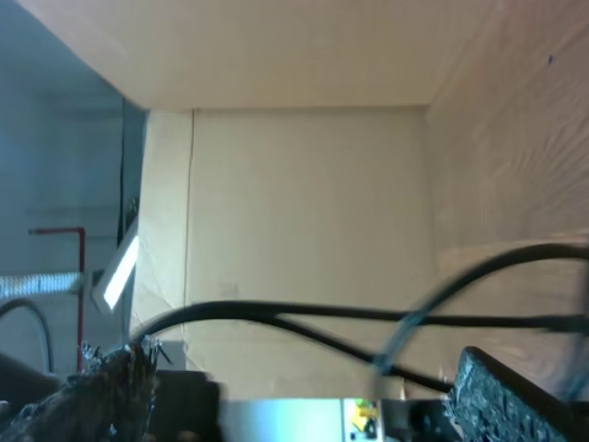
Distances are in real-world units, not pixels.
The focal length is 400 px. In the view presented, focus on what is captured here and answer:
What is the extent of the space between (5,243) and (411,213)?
3.232 m

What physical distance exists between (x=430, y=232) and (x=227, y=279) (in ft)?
1.867

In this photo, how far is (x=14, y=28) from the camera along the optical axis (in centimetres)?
295.4

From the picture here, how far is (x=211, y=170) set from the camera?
115.9 centimetres

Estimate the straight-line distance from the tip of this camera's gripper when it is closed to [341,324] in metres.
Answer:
1.008

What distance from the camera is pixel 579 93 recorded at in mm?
418

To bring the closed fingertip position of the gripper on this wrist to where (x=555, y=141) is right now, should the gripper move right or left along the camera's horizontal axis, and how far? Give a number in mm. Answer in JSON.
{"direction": "right", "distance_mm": 313}

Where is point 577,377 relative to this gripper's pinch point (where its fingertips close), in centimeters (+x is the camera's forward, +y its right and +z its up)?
(34.8, 32.2, -14.6)

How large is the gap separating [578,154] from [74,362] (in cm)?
367.9

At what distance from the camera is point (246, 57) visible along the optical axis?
0.798 meters

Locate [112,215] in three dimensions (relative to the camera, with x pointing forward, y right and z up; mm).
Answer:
(3569, -1603, 50)

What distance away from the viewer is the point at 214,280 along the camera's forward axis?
3.674 feet

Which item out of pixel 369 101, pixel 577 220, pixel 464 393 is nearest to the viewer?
pixel 464 393

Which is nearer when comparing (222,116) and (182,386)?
(182,386)

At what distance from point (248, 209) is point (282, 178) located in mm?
130

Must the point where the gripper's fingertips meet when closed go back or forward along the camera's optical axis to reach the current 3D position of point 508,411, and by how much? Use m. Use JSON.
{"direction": "back", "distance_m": 0.025}

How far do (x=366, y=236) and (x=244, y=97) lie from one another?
1.580 feet

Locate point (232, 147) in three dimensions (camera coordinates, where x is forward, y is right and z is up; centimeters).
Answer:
(115.7, -17.8, 21.1)

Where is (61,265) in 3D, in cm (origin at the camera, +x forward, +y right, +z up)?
(346.5, -198.3, -38.2)

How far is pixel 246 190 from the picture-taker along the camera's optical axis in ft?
3.736

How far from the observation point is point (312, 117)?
1135 mm

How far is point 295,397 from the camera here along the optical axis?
1055 millimetres

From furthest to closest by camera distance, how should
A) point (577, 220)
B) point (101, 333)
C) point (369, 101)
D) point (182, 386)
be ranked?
point (101, 333)
point (369, 101)
point (577, 220)
point (182, 386)

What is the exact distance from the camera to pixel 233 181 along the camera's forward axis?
1.147 m

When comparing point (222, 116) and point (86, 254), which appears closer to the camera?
point (222, 116)

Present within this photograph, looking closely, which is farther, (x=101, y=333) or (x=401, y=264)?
(x=101, y=333)

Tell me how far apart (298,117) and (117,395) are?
1.115 metres
